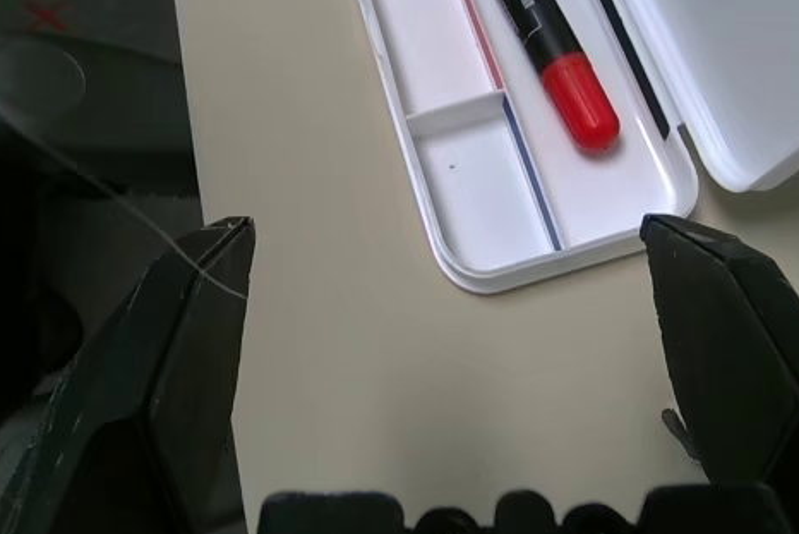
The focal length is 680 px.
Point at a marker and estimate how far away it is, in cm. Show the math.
Pixel: (534, 12)
Edges: (513, 24), (555, 1)
Span in pixels = sqrt((555 - 513)^2 + (24 - 1)^2) = 48 px
Real span: about 1.7 cm
Depth = focal length * real span / span in pixels = 680 * 1.7 / 48 = 24.1 cm
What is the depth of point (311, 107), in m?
0.251
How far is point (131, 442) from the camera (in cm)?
7.5
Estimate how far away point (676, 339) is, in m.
0.108
